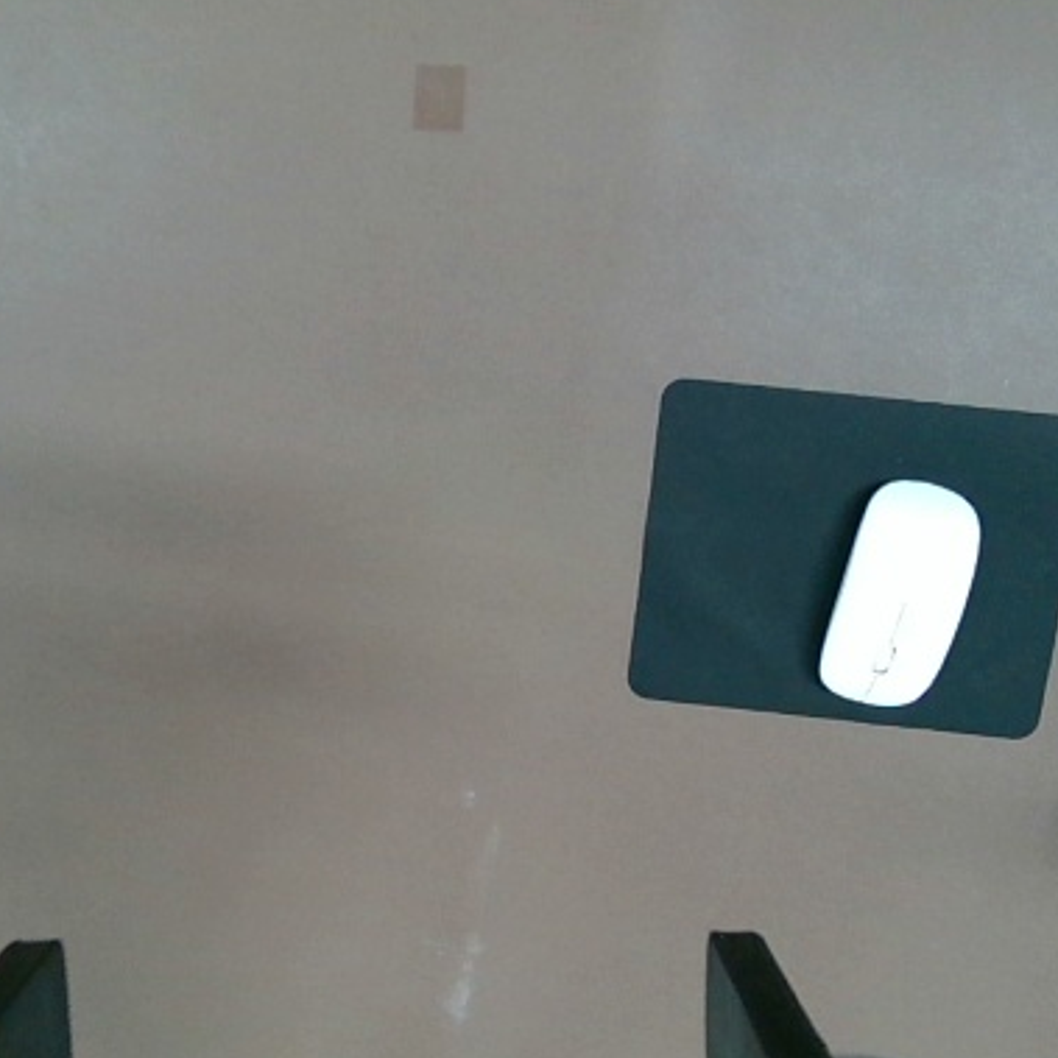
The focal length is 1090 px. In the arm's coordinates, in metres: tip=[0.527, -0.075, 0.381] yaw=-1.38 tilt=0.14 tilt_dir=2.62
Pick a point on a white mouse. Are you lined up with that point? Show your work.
White mouse: pixel (908, 579)
Where the gripper would land: (509, 523)
Error right in the picture ≈ 0.190 m
Error up in the picture ≈ -0.023 m
Picture right, in the arm's axes = (cos(yaw), sin(yaw)) = (cos(-1.38), sin(-1.38)) = (0.190, -0.982)
Picture up, in the arm's axes = (-sin(yaw), cos(yaw)) = (0.982, 0.190)
Move = error right · picture right + error up · picture up = 0.190 · (0.190, -0.982) + (-0.023) · (0.982, 0.190) = (0.014, -0.191) m
New position = tip + move = (0.527, -0.075) + (0.014, -0.191) = (0.541, -0.266) m
Length of the move = √(0.014² + (-0.191)²) = 0.192 m
Lined up (within 0.02 m)? 0.192 ≥ 0.02, so no
